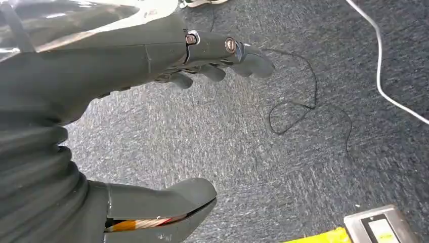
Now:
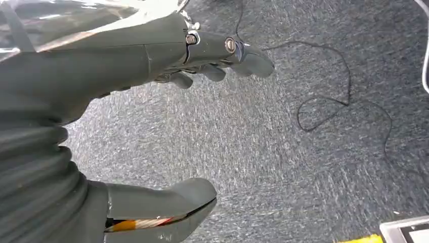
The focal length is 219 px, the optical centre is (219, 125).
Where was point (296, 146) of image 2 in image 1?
[269, 148]
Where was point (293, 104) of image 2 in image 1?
[266, 109]
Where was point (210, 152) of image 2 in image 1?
[190, 157]
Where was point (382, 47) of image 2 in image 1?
[343, 54]
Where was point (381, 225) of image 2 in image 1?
[344, 217]
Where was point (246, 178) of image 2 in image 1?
[224, 181]
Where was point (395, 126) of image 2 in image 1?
[356, 127]
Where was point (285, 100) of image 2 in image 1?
[258, 105]
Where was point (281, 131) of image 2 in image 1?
[256, 135]
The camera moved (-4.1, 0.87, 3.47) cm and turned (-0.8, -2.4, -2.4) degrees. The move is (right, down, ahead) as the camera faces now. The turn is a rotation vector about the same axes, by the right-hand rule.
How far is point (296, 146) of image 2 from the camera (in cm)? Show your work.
In image 1: (269, 148)
Lens distortion: small
With the camera's turn undone = (269, 148) rotated by (0.8, 2.4, 2.4) degrees = (278, 147)
Parallax in x = 278 − 296 = -18 px
Pixels from centre = 278 − 219 = 59 px
Depth = (focal length × move right − pixels from centre × move ahead) ÷ parallax = (219 × (-4.1) − 59 × 3.47) ÷ (-18) = (-897.9 − 204.73) ÷ (-18) = -1102.63 ÷ (-18) = 61.3 cm
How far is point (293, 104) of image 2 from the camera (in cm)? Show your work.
In image 1: (266, 109)
Lens distortion: small
With the camera's turn undone = (266, 109) rotated by (0.8, 2.4, 2.4) degrees = (276, 108)
Parallax in x = 276 − 293 = -17 px
Pixels from centre = 276 − 219 = 57 px
Depth = (focal length × move right − pixels from centre × move ahead) ÷ parallax = (219 × (-4.1) − 57 × 3.47) ÷ (-17) = (-897.9 − 197.79) ÷ (-17) = -1095.69 ÷ (-17) = 64.5 cm
